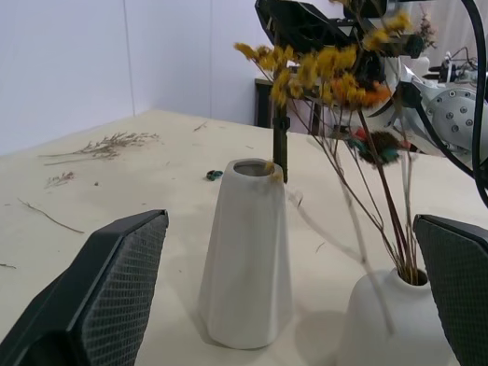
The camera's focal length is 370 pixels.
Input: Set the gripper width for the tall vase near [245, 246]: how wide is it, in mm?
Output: 61
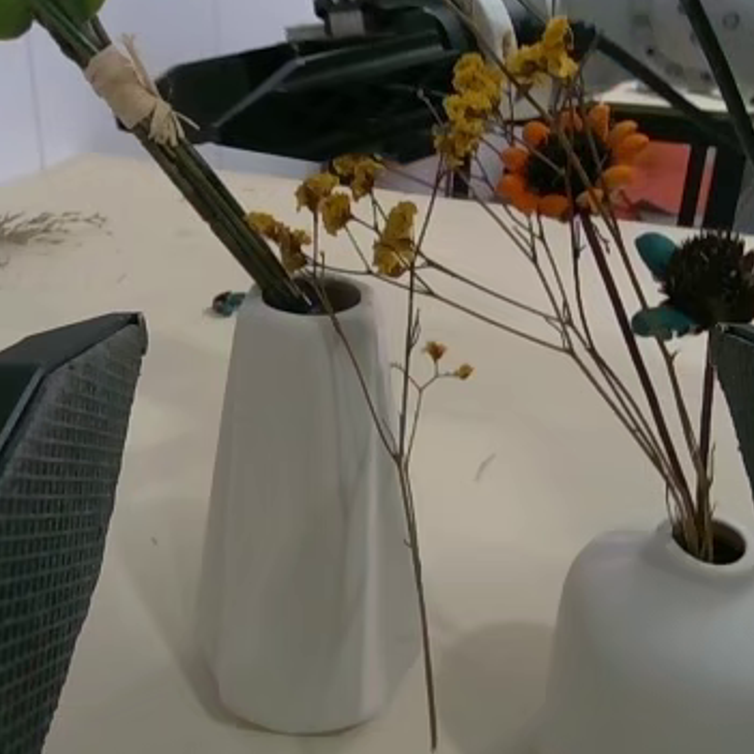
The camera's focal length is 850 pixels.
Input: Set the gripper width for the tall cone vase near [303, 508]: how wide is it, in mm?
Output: 60
